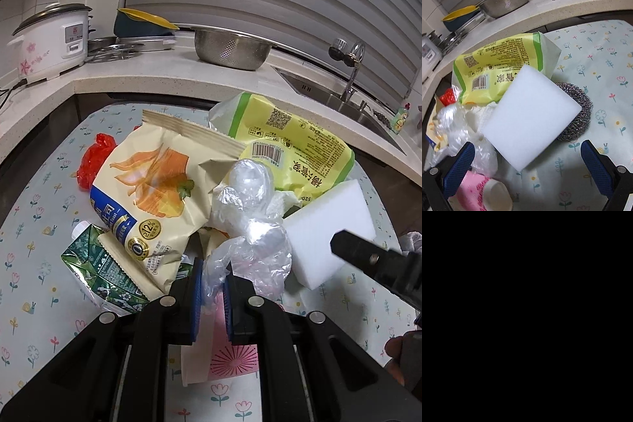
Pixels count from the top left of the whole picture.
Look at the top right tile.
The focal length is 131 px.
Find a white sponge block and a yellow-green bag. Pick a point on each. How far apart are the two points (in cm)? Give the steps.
White sponge block: pixel (532, 116), depth: about 12.1 cm
Yellow-green bag: pixel (494, 65), depth: about 17.8 cm
Offset across the image: about 8.6 cm
Depth offset = 17.8 - 12.1 = 5.7 cm
Total distance = sqrt(offset across the image^2 + depth offset^2) = sqrt(8.6^2 + 5.7^2) = 10.3 cm
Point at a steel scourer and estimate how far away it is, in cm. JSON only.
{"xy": [584, 115], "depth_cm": 14.8}
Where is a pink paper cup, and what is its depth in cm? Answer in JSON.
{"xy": [479, 194], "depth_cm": 12.5}
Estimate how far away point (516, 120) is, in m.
0.127
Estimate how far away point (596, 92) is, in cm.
18.4
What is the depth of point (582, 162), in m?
0.143
